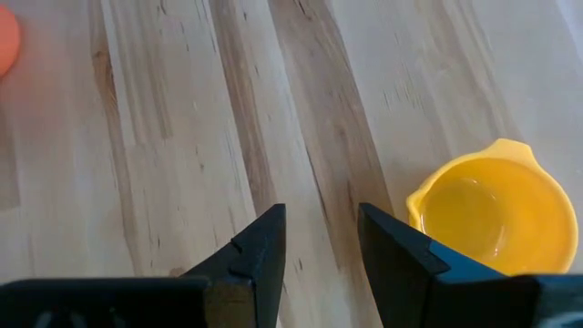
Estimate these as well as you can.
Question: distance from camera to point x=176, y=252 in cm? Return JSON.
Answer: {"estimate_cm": 20.5}

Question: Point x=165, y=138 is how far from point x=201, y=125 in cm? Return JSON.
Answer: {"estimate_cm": 3.0}

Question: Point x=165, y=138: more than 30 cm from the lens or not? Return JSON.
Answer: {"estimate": false}

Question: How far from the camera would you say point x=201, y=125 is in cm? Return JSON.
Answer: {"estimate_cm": 21.3}

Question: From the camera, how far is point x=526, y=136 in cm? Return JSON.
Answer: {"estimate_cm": 18.1}

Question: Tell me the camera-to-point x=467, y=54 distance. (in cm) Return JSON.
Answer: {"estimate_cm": 19.2}

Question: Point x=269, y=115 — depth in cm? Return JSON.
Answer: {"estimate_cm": 20.7}

